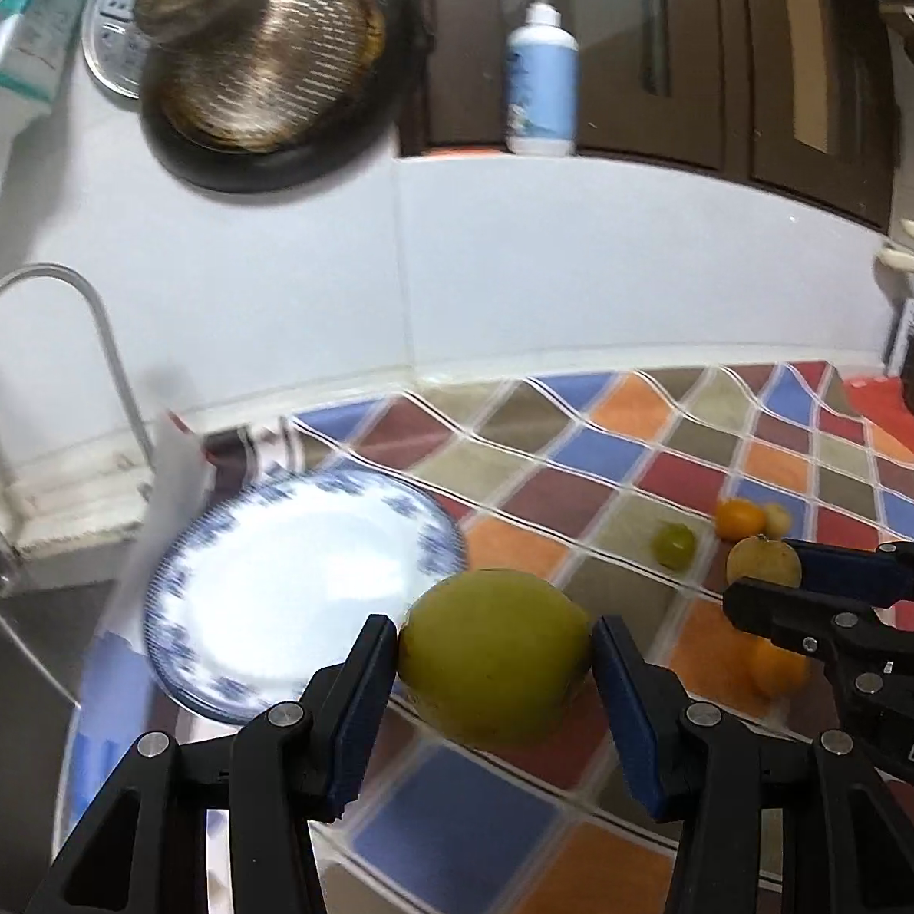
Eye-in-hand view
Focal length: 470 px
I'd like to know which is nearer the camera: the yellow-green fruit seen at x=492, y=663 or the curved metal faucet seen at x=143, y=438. The yellow-green fruit, it seems.
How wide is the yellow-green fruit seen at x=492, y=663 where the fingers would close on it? Approximately 1.8 in.
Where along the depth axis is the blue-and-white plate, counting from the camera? Maybe 10.6 in.
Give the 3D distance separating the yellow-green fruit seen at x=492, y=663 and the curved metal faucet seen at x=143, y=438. Estimated: 12.8 in.
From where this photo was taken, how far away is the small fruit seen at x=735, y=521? Roughly 11.4 in.
